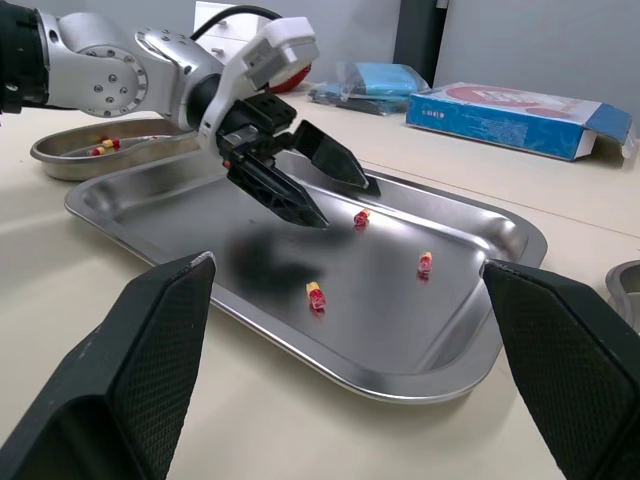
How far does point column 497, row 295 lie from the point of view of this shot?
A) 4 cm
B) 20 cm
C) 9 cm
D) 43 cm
C)
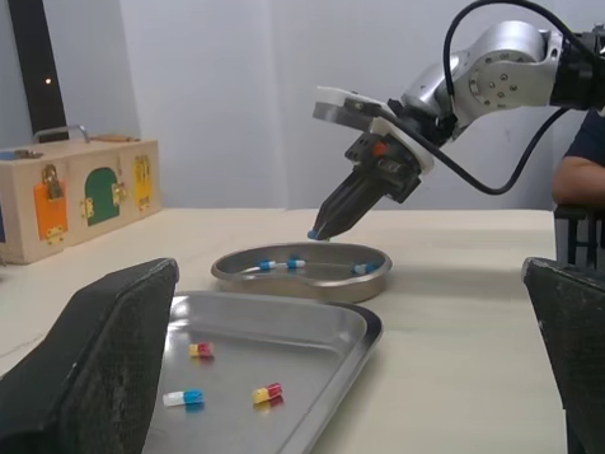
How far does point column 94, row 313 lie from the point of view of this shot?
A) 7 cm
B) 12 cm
A)
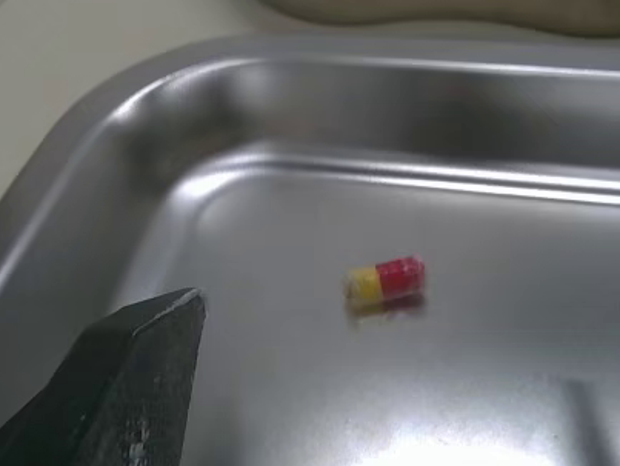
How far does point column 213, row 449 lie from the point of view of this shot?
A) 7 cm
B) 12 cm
B)
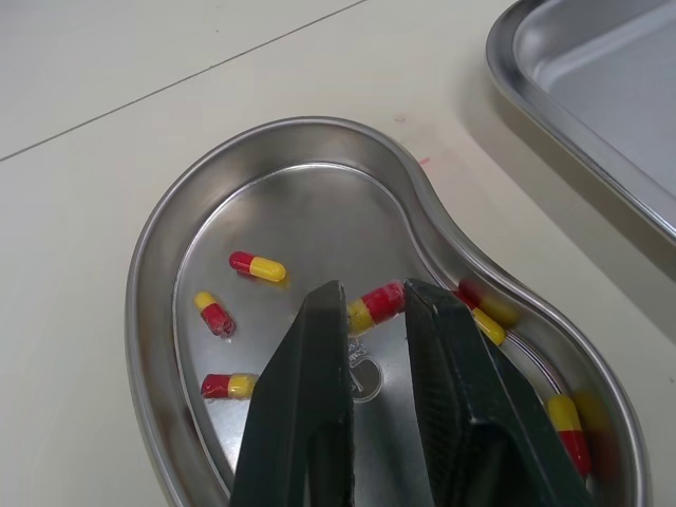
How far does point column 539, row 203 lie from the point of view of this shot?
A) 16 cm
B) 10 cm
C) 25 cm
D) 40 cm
A)
